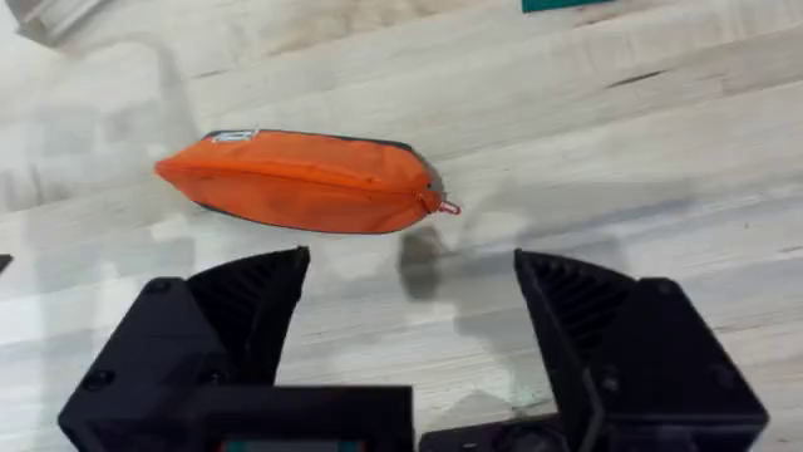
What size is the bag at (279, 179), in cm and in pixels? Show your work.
Physical size: about 23.8 cm
Endpoints: (155, 168), (439, 194)
Size in pixels = sqrt((439 - 155)^2 + (194 - 168)^2) = 285 px
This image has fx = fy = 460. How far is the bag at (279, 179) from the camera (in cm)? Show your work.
Depth = focal length * physical size / size in pixels = 460 * 23.8 / 285 = 38.4 cm
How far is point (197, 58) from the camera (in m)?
0.465
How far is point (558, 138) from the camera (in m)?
0.419
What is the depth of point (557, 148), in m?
0.419
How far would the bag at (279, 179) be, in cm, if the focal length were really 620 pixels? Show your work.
Depth = focal length * physical size / size in pixels = 620 * 23.8 / 285 = 51.8 cm
